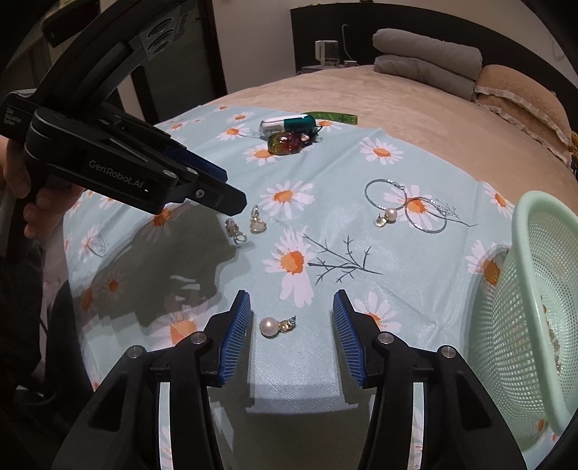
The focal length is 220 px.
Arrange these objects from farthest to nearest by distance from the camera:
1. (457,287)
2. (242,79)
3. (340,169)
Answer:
1. (242,79)
2. (340,169)
3. (457,287)

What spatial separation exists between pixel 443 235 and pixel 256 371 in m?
0.188

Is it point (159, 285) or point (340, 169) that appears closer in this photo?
point (159, 285)

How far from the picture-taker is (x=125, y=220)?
0.221m

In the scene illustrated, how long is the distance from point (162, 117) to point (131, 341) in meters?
1.603

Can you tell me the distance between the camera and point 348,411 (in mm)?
95

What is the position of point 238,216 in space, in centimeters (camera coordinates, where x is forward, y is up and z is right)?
(20.2, 2.3, -4.5)

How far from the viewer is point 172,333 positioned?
131 mm

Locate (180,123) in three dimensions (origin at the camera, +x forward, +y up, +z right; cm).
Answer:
(42.5, 27.6, -25.3)

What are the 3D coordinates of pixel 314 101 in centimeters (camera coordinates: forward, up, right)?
(43.2, 31.6, 6.1)

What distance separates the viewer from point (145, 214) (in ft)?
0.710

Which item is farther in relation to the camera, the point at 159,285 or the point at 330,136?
the point at 330,136

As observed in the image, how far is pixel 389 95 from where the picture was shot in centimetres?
48.5

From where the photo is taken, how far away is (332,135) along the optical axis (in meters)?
0.300

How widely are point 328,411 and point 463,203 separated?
0.238 m

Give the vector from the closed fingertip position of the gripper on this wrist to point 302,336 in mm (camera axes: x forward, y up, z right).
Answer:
(0, -23, 8)

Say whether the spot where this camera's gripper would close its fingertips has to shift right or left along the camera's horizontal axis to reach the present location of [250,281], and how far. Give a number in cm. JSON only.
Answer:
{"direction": "left", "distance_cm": 2.8}

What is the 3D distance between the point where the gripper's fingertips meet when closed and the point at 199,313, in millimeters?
65

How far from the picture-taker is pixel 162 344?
0.126 meters

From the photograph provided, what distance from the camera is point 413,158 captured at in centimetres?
23.8

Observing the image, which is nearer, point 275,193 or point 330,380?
point 330,380

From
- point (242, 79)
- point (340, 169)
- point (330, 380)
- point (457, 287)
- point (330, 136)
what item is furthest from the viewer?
point (242, 79)

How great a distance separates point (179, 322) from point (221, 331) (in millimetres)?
76

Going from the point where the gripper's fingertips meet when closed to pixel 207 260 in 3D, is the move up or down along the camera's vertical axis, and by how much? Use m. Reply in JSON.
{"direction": "up", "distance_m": 0.021}

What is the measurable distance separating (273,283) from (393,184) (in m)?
0.161

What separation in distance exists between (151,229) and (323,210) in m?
0.174

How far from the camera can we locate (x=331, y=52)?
115.1cm
